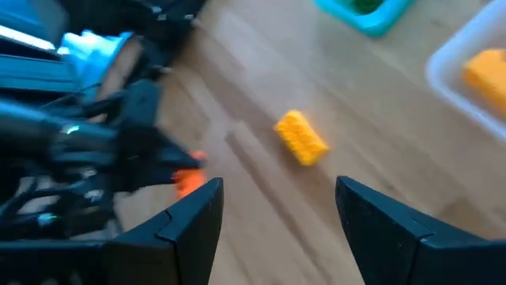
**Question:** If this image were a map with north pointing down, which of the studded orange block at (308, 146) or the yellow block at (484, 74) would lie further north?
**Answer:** the studded orange block

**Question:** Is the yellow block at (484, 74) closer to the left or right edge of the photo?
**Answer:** right

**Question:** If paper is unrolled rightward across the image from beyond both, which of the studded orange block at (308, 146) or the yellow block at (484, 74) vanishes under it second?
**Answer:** the yellow block

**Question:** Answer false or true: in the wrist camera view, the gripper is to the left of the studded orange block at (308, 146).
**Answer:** true

